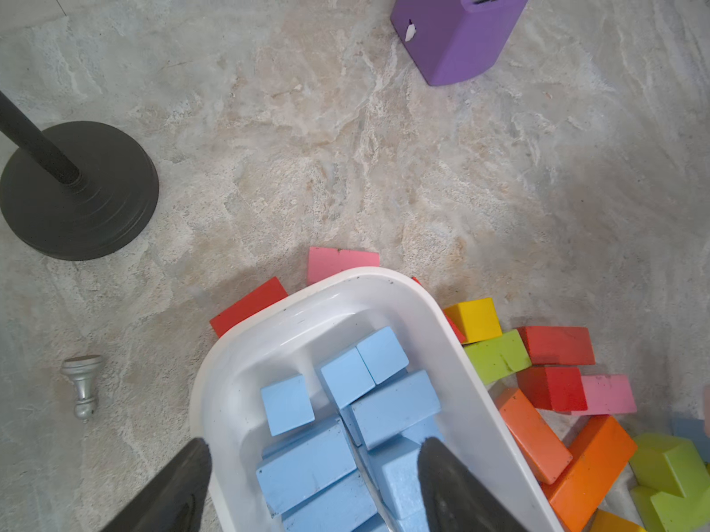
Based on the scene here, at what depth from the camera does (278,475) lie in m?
0.175

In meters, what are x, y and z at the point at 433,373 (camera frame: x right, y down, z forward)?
(0.054, 0.073, 0.220)

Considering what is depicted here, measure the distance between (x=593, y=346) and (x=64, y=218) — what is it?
44.8 centimetres

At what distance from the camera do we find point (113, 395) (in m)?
0.185

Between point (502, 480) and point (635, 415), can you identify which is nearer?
point (502, 480)

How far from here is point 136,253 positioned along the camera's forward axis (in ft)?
0.705

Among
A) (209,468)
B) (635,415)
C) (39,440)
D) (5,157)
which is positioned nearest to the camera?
(209,468)

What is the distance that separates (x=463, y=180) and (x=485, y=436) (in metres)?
0.214

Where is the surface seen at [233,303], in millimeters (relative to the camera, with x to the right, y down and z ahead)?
(-98, 28, 224)

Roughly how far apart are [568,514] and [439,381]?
0.430 ft

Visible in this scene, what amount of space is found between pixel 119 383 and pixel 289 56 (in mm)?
318

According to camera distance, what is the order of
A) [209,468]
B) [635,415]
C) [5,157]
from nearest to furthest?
[209,468]
[5,157]
[635,415]

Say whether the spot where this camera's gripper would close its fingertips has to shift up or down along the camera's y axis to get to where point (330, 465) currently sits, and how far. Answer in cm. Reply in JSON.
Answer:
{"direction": "down", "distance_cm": 6.6}

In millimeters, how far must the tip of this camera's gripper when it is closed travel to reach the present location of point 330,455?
113

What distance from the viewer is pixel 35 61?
239 mm

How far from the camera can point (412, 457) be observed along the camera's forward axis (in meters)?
0.197

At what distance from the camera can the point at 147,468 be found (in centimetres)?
17.9

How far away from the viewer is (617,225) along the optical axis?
13.42 inches

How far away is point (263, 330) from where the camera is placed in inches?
7.34

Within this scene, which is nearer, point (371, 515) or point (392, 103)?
point (371, 515)

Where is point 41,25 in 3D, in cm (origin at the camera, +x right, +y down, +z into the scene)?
(-29.3, -21.2, 24.9)

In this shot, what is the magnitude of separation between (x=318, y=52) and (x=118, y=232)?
0.841 feet

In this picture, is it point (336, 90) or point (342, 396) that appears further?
point (336, 90)

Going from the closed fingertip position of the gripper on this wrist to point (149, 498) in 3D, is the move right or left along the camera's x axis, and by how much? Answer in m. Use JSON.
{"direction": "left", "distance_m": 0.034}

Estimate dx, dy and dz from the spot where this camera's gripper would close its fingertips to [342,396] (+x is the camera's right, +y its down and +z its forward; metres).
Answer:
(0.003, 0.028, 0.106)

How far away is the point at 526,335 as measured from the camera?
0.263 meters

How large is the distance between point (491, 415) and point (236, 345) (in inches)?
6.25
